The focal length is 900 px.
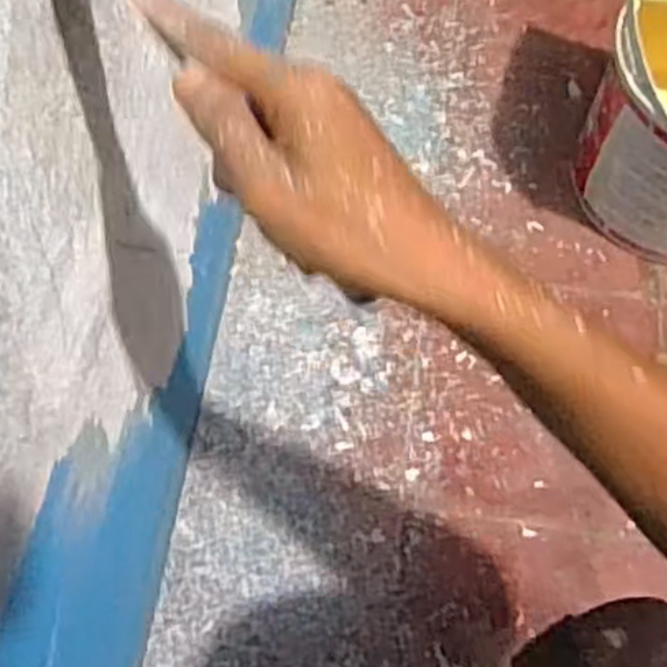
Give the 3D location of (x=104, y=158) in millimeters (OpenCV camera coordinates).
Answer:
(-113, -86, 438)

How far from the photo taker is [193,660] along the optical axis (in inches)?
26.69

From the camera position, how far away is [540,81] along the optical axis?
0.842 meters

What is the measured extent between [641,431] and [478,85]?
1.867 feet

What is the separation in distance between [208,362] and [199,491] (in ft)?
0.336

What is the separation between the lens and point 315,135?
1.015 feet

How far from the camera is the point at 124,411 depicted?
53.6 cm

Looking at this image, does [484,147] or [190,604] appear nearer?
[190,604]

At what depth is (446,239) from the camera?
12.36 inches

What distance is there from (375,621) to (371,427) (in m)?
0.140

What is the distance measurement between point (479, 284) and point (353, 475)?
0.422 m

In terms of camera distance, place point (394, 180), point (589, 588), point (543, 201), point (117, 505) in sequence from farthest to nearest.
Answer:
point (543, 201)
point (589, 588)
point (117, 505)
point (394, 180)

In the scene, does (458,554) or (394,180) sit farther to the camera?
(458,554)

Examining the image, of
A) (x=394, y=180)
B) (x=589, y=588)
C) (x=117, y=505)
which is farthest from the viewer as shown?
(x=589, y=588)

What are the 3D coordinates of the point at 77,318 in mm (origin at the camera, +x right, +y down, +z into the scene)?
(-124, -8, 440)

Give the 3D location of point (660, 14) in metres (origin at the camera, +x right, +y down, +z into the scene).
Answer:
(0.290, -0.281, 0.757)

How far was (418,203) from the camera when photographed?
0.313m

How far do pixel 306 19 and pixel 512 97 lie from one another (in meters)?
0.219

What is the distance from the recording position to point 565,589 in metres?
0.688

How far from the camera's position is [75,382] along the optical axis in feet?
1.488

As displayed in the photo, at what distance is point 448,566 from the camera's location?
69.6cm

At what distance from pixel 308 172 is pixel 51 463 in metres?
0.214

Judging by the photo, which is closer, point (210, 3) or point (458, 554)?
point (210, 3)
